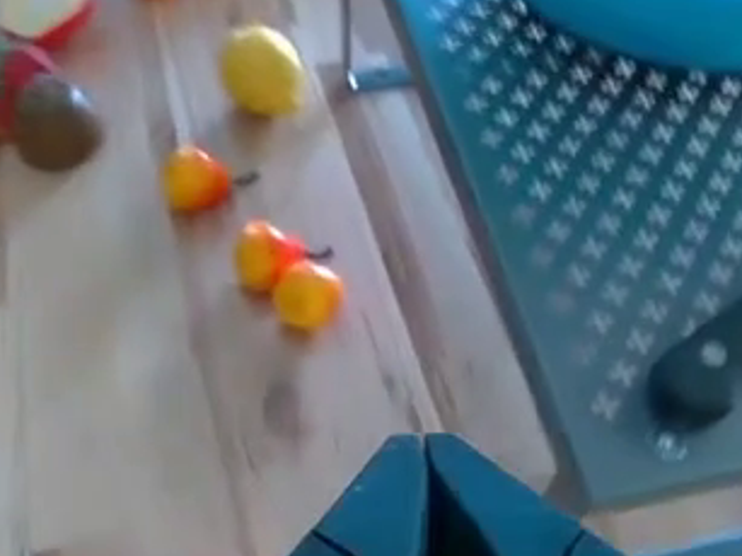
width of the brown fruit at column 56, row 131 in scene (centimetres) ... 4.4
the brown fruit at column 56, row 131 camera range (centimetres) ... 41.5
